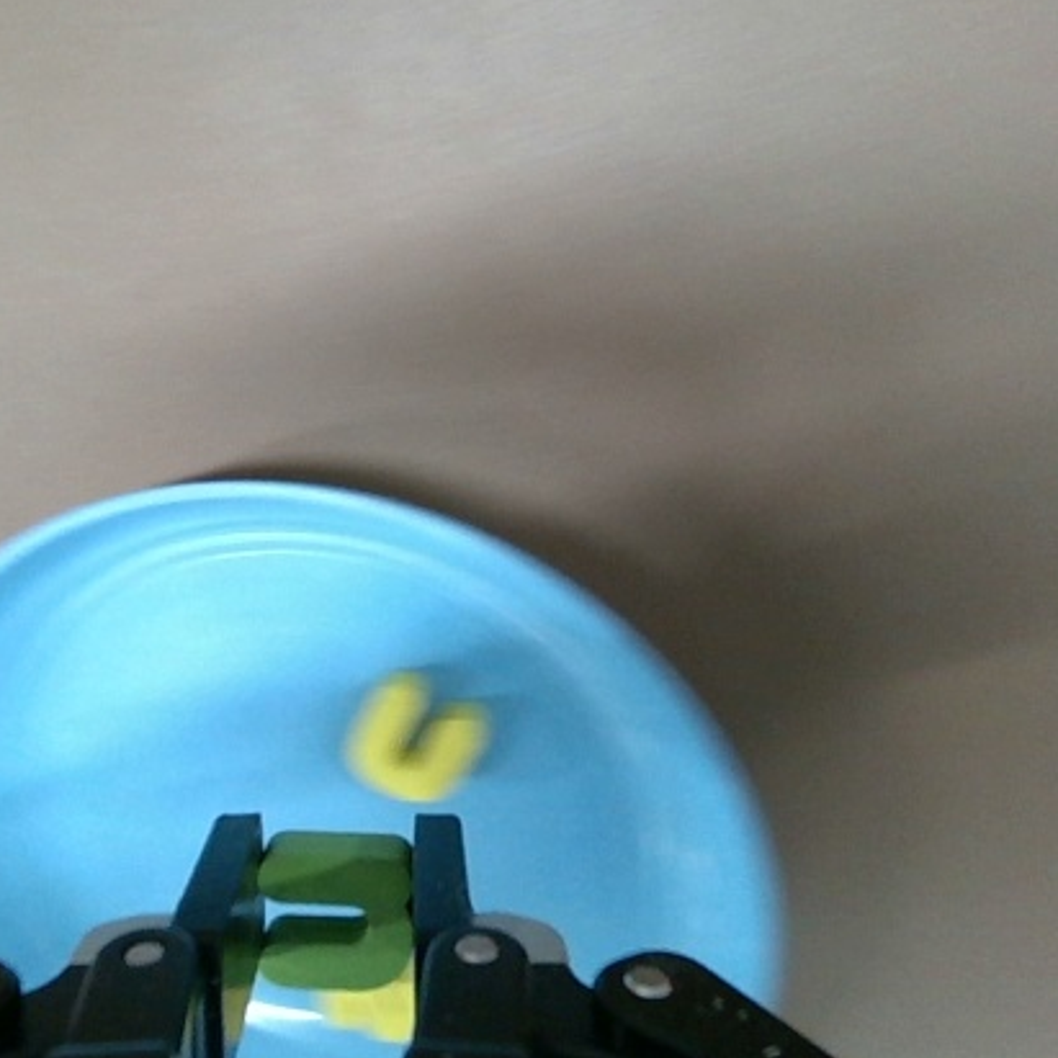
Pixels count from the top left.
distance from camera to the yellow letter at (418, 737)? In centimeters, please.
20.9 centimeters.

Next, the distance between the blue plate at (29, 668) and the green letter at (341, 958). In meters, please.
0.107 meters.

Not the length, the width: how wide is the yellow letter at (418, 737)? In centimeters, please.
2.7 centimeters.

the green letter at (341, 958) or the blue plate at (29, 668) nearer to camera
The green letter.

